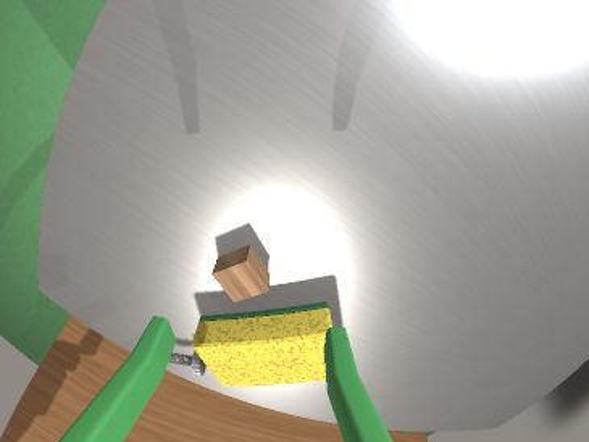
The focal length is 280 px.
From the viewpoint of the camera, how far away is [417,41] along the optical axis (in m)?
0.126

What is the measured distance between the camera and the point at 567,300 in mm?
258

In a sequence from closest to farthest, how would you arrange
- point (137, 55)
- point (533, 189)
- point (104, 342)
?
1. point (137, 55)
2. point (533, 189)
3. point (104, 342)

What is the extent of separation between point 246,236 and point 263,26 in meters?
0.133

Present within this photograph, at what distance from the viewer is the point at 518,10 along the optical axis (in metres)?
0.105

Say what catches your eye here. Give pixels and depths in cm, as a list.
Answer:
- block (241, 273): 17.9 cm
- sponge (265, 346): 19.6 cm
- bolt (189, 360): 24.1 cm

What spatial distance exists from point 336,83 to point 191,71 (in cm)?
8.3

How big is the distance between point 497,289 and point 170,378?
2.128ft

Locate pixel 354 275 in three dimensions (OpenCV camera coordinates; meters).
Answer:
(0.046, 0.041, 0.206)

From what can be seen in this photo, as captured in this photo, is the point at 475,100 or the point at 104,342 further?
the point at 104,342

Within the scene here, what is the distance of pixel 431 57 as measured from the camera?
13.0 cm

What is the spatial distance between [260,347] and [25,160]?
5.726 ft

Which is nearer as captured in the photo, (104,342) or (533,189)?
(533,189)

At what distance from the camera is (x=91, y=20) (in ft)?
2.364

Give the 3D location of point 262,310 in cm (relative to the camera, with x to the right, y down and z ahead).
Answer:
(-2.6, 7.5, 22.3)

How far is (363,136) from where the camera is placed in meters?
0.155

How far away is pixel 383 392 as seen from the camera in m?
0.315

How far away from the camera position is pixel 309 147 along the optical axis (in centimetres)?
15.8
